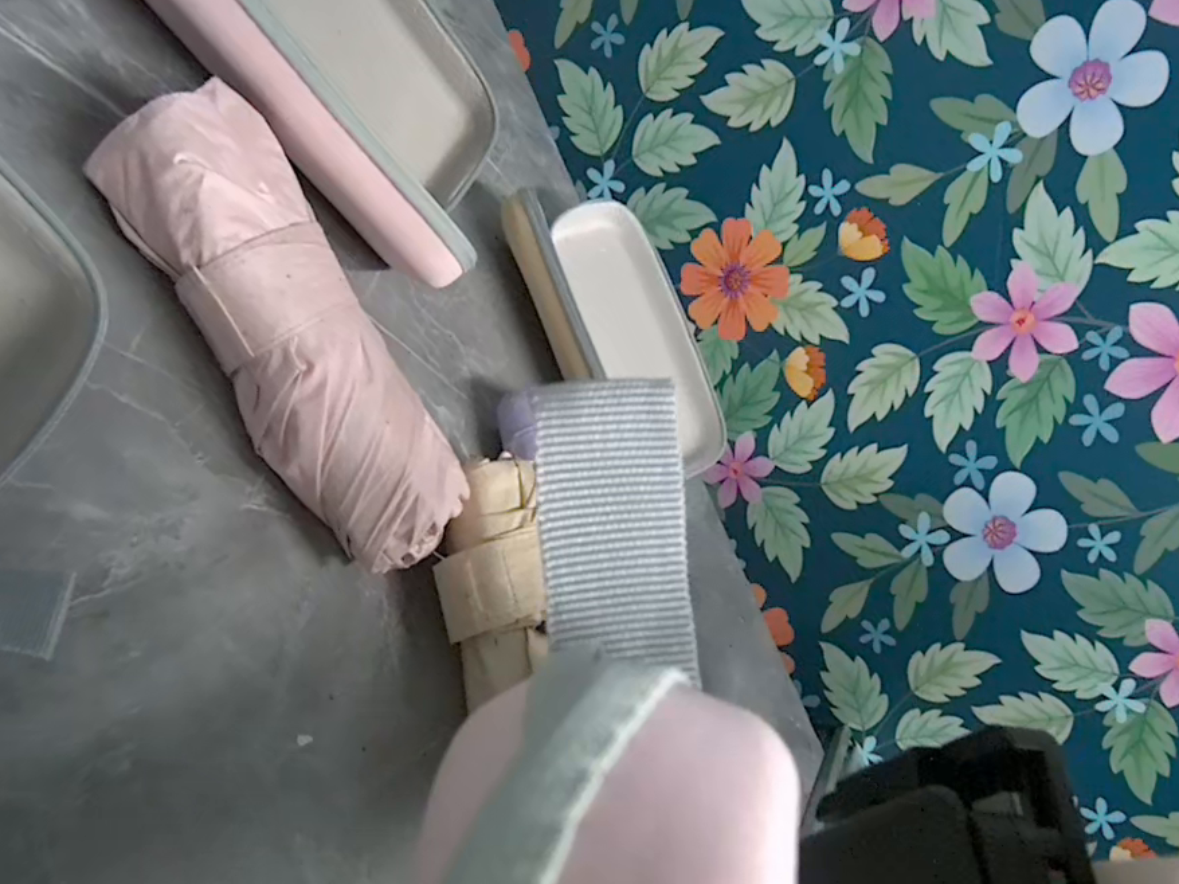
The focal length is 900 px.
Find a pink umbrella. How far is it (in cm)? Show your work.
Position in the image: (192, 175)
Endpoints: (224, 368), (351, 290)
Size in pixels = √((351 - 224)² + (368 - 290)²) = 149 px
True size ≈ 5.0 cm
Depth = focal length × true size / size in pixels = 900 × 5.0 / 149 = 30.2 cm
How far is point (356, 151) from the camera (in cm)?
34.8
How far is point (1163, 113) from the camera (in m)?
0.598
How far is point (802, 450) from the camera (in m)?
0.750
